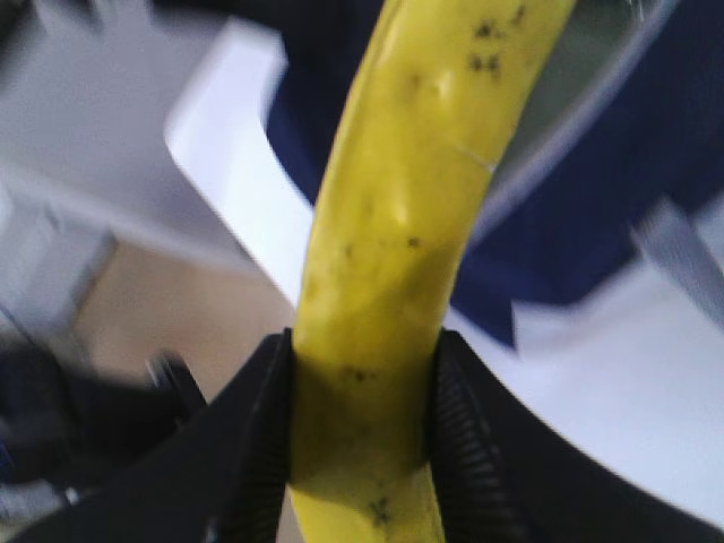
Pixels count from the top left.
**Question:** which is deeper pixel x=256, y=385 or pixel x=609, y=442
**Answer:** pixel x=609, y=442

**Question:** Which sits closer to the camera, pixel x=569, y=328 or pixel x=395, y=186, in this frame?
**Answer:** pixel x=395, y=186

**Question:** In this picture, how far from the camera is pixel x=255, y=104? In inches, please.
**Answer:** 24

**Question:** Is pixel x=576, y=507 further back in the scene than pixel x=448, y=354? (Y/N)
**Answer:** N

